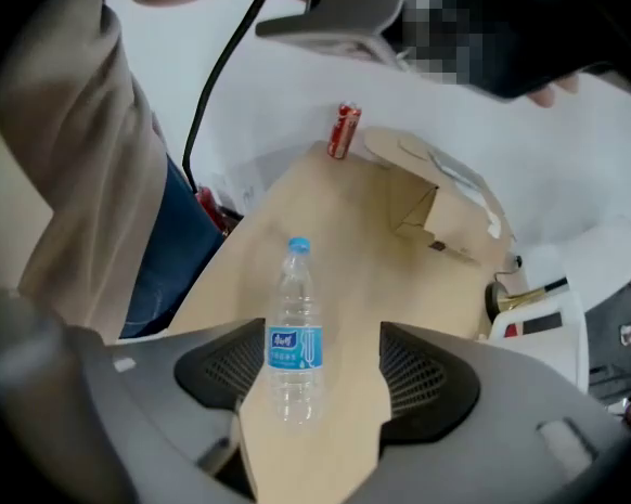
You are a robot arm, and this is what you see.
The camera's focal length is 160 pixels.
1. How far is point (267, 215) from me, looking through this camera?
30.7 centimetres
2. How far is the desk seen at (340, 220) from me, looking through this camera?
32.6 centimetres
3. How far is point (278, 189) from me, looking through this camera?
34.2 centimetres
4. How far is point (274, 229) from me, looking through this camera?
29.5 centimetres
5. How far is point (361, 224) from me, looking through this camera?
33.0 centimetres
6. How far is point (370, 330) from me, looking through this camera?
23.9 centimetres
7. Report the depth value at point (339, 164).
41.9 centimetres
